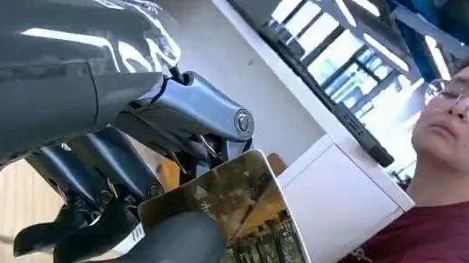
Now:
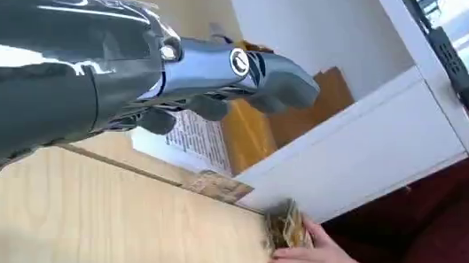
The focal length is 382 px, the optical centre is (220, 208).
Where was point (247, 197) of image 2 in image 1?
out of view
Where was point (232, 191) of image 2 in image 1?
out of view
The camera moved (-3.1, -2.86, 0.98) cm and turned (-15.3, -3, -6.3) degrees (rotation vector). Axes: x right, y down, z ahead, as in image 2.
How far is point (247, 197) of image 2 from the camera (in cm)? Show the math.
In image 1: out of view, so can't triangulate
Depth: about 40.6 cm
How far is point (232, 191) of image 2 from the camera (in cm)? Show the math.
In image 1: out of view, so can't triangulate
Depth: about 39.1 cm
